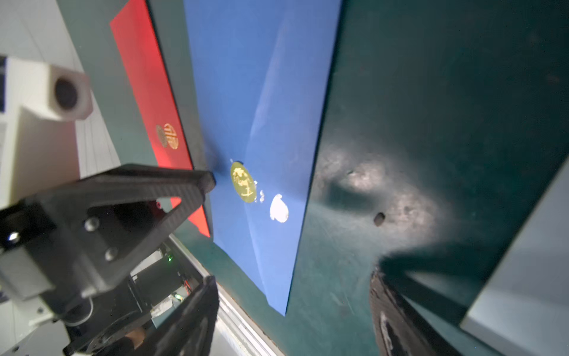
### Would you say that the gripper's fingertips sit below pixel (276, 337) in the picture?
no

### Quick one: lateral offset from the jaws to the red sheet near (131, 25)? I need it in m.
0.150 to the left

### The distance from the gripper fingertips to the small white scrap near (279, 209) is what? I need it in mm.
48

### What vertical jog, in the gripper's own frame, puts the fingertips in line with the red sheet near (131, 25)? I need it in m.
0.122 up

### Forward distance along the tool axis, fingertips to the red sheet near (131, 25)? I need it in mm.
161

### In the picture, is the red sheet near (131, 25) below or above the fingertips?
above

